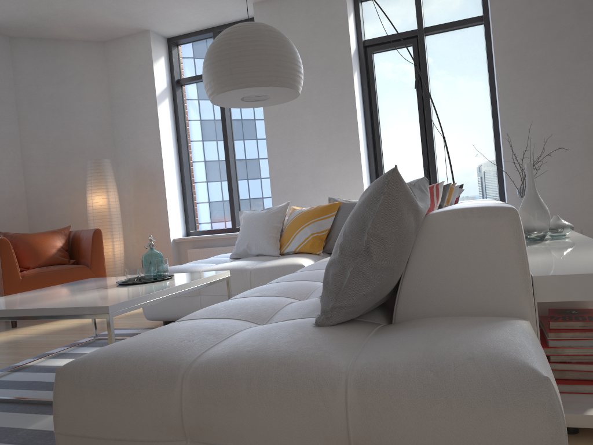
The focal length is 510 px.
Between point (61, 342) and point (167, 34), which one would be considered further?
point (167, 34)

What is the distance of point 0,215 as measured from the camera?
5.39m

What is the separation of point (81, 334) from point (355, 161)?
9.58ft

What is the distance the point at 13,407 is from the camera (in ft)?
7.56

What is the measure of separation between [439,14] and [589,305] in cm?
409

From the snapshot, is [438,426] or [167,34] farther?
[167,34]

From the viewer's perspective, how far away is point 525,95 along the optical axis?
4562 millimetres

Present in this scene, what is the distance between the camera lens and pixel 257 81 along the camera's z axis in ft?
9.17

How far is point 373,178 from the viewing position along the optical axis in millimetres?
5408

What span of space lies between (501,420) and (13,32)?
20.4ft

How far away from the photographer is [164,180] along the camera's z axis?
5893mm

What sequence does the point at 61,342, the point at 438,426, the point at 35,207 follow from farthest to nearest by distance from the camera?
the point at 35,207 > the point at 61,342 > the point at 438,426

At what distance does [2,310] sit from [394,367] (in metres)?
2.01

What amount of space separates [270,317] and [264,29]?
5.84 feet

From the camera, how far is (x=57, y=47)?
19.3 ft

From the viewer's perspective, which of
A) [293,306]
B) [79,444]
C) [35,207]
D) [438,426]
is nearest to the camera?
[438,426]

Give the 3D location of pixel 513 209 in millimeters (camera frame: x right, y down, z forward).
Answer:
(609, -36, 1438)

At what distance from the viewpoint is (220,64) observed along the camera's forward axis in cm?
282

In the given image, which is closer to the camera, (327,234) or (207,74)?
(207,74)

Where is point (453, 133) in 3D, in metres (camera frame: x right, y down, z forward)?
(1.60, -0.91, 5.23)

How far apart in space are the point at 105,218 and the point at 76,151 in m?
0.99

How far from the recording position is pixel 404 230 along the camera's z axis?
141 cm

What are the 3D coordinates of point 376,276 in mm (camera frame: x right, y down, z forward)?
(221, 148, 1423)
